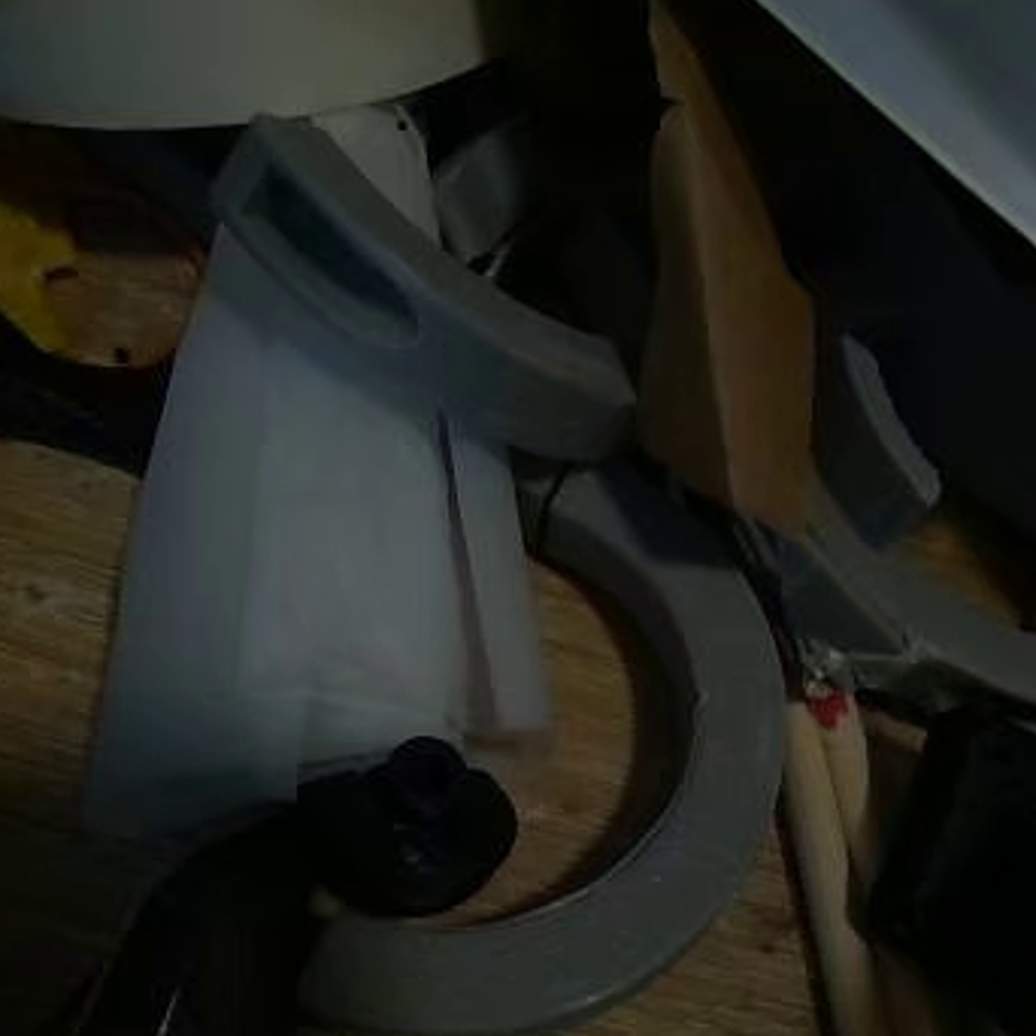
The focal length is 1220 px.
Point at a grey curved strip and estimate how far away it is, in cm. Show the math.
Location: (416, 325)
Edges: (224, 171), (604, 452)
Size in the image = √((604 - 224)² + (452 - 171)²) = 473 px
Real size ≈ 4.5 cm
Depth = focal length × real size / size in the image = 1220 × 4.5 / 473 = 11.6 cm
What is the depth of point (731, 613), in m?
0.121
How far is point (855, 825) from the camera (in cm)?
12.1
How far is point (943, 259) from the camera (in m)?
0.124
